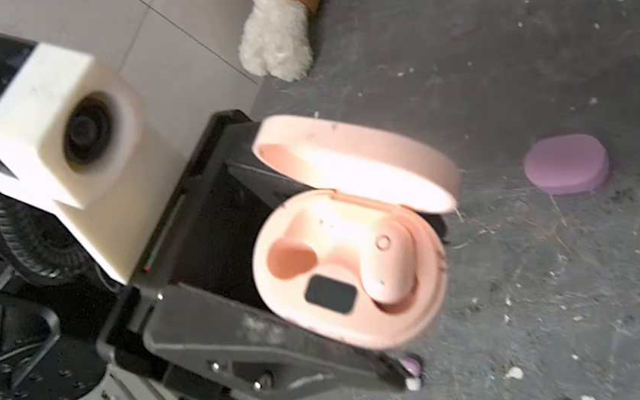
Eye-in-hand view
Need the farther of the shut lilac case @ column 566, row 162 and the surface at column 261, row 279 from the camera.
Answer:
Looks like the shut lilac case @ column 566, row 162.
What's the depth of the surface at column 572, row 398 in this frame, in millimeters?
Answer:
Around 368 millimeters.
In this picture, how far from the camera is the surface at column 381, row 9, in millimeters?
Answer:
That's 636 millimeters.
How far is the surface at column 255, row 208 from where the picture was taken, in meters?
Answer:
Roughly 0.198 meters from the viewpoint.
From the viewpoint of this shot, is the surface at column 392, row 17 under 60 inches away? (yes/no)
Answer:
Yes
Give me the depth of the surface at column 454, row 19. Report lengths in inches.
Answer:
Maybe 21.5 inches.
